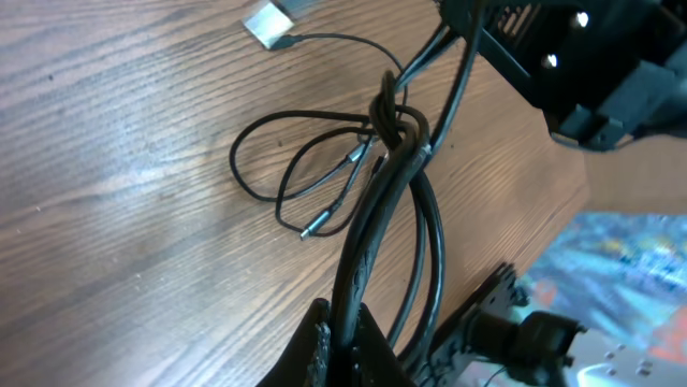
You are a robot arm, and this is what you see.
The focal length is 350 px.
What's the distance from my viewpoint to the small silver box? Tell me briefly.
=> Seen from the camera, the small silver box lies at a depth of 36.3 cm.
